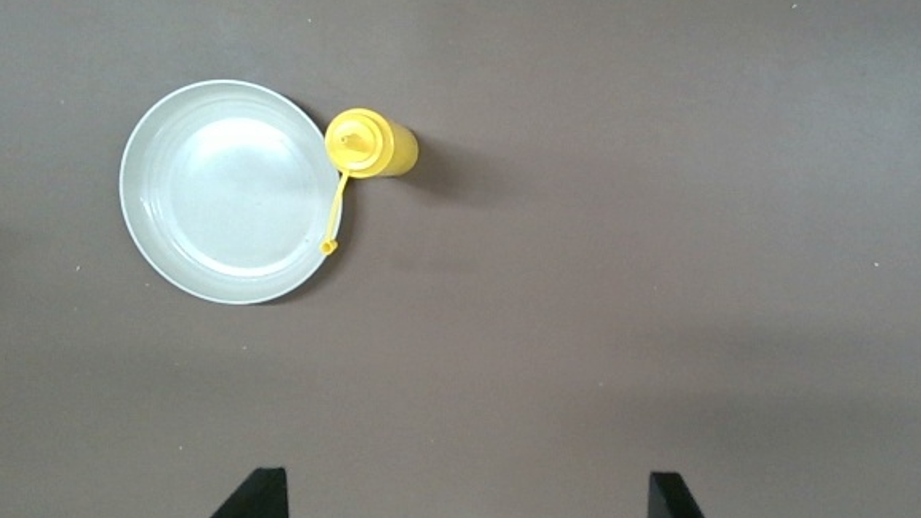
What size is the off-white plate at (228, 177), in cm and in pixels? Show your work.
Physical size ≈ 19.6 cm
Edges: (207, 298), (245, 83)
Size in pixels = √((245 − 207)² + (298 − 83)²) = 218 px
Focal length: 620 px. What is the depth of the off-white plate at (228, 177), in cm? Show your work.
Depth = focal length × physical size / size in pixels = 620 × 19.6 / 218 = 55.7 cm
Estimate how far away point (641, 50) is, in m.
0.54
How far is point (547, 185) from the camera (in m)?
0.56
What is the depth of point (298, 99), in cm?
55.5
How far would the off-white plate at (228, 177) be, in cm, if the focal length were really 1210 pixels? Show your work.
Depth = focal length × physical size / size in pixels = 1210 × 19.6 / 218 = 108.8 cm
